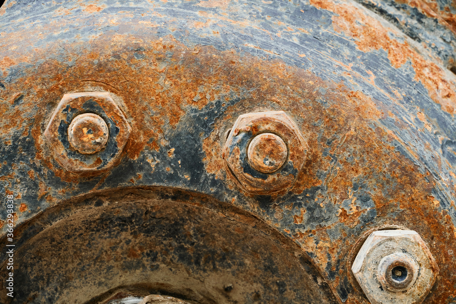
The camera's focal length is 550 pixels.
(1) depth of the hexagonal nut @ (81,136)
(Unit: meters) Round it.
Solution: 0.22
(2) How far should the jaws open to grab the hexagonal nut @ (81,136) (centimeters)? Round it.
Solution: 3
